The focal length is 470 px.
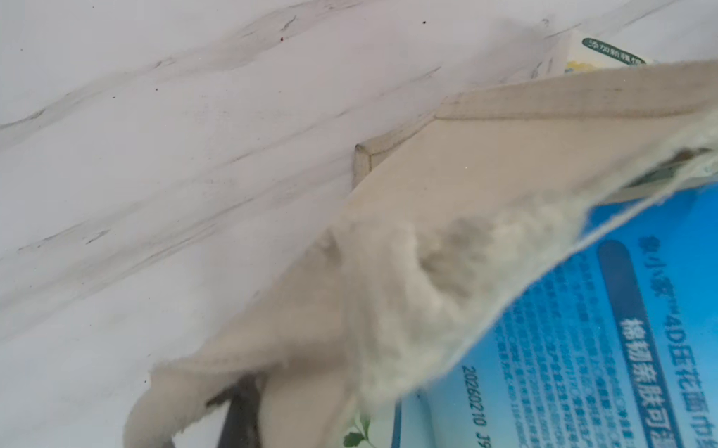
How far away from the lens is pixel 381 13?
1.356 feet

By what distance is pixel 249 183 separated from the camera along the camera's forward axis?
347 mm

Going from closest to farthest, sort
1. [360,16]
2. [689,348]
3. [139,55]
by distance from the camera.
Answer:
1. [689,348]
2. [139,55]
3. [360,16]

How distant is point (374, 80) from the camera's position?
0.39 metres

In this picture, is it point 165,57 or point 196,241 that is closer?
point 196,241

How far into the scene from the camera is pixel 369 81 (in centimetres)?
39.2

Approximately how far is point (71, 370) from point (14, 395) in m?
0.04

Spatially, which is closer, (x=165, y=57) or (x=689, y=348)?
(x=689, y=348)

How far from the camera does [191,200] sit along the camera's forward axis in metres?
0.33

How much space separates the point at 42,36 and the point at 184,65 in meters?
0.12

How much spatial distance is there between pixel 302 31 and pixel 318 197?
0.469ft

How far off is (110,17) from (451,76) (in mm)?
296

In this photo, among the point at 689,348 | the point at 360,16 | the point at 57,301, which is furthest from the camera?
the point at 360,16

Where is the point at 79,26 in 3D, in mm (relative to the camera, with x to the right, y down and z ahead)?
(-235, -155, 346)

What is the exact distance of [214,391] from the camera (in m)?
0.09

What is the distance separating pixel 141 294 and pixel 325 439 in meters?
0.27

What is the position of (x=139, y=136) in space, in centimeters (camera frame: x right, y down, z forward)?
(-16.9, -6.2, 33.6)

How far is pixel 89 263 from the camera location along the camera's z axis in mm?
306

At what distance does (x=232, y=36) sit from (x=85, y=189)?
16.8 cm

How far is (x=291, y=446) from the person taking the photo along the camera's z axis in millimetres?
81

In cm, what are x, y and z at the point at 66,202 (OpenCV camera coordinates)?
(-21.1, -1.3, 31.1)

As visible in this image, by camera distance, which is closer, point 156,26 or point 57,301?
point 57,301

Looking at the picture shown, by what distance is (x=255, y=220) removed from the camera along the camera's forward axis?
0.34m
